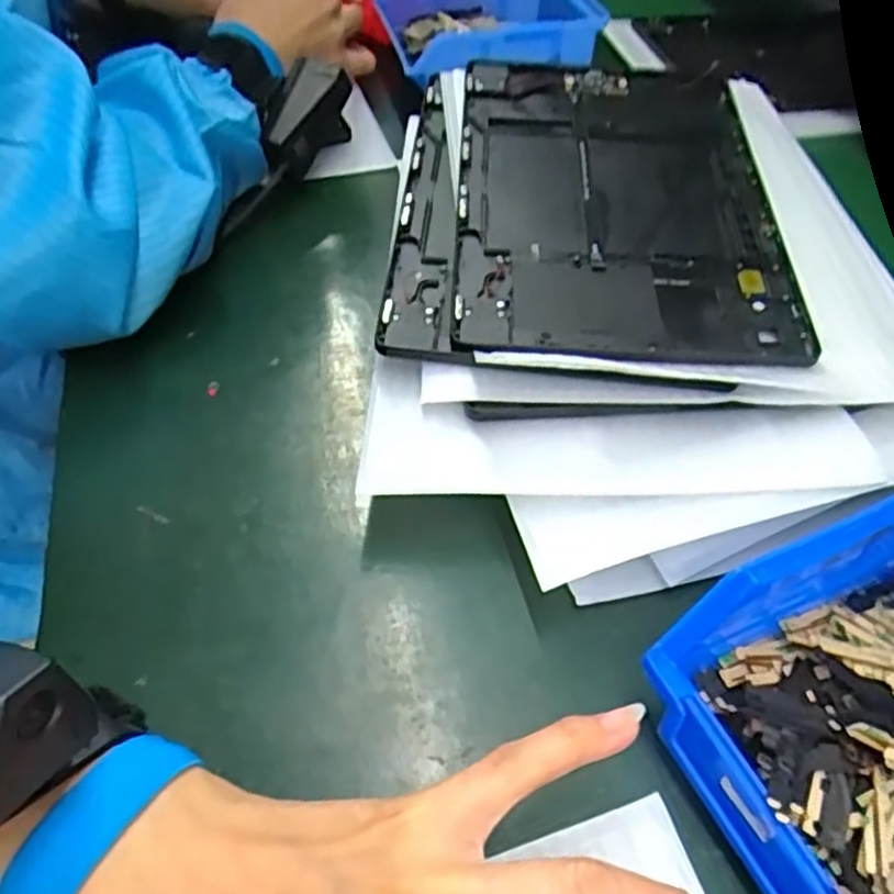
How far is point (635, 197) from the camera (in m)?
0.388
